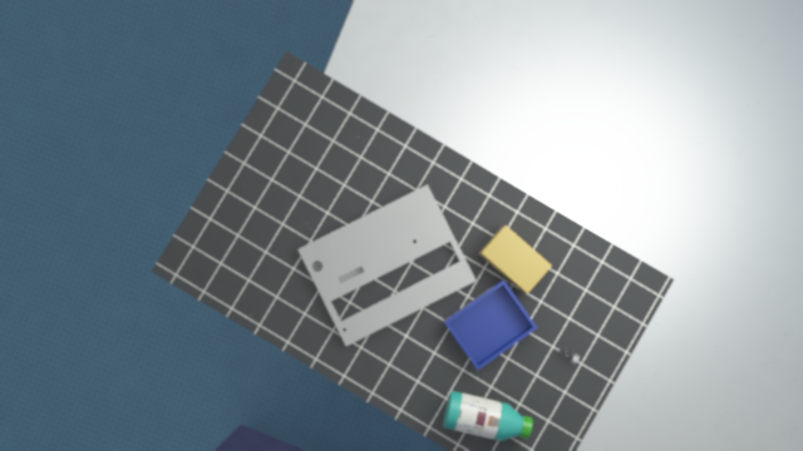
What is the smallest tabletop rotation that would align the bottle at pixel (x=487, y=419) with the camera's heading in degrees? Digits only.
75

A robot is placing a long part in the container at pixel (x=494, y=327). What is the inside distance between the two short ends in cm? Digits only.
9.7

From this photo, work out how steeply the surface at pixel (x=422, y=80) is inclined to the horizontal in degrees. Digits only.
0

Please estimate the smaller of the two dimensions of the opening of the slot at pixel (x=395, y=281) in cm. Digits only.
3.3

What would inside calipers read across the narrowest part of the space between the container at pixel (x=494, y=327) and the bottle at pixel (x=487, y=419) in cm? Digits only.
3.8

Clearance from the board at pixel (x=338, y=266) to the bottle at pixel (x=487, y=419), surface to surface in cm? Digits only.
12.5

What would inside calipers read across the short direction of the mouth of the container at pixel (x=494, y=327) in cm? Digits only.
7.5

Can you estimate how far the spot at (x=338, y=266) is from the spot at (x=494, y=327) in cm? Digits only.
24.8

